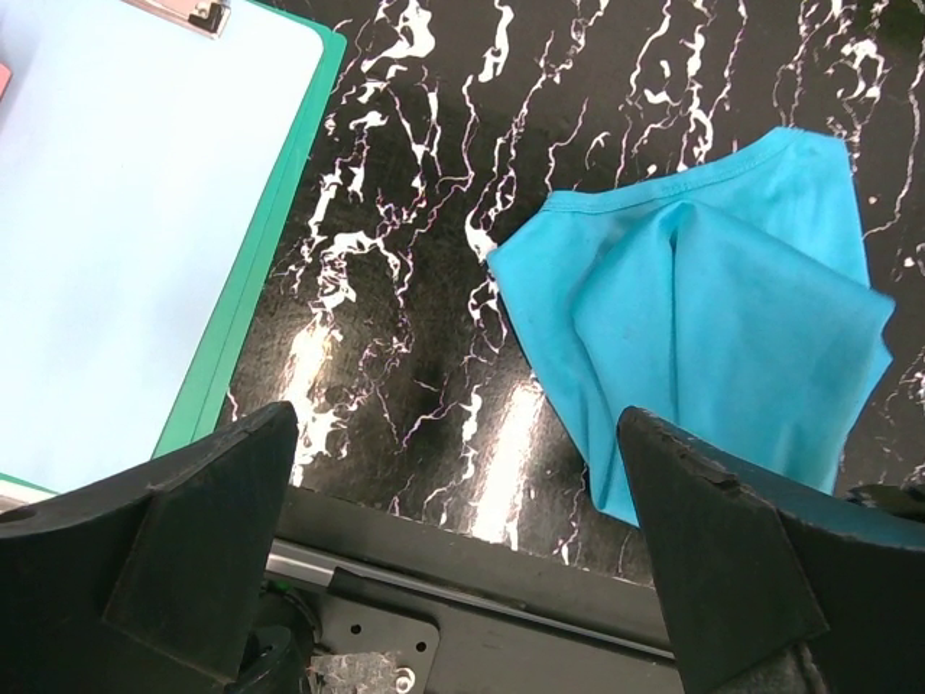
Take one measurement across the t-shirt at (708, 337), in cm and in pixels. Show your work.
True size ~ 17.6 cm
Edge pixels: (542, 386), (872, 290)
Size in the image = sqrt((872 - 542)**2 + (386 - 290)**2) = 344 px
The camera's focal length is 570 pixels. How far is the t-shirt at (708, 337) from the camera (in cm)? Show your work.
Depth = focal length * true size / size in the image = 570 * 17.6 / 344 = 29.2 cm
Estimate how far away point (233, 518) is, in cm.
11.1
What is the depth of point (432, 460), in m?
0.346
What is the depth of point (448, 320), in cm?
34.9
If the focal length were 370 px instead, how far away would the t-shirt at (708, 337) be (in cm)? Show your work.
Depth = focal length * true size / size in the image = 370 * 17.6 / 344 = 18.9 cm
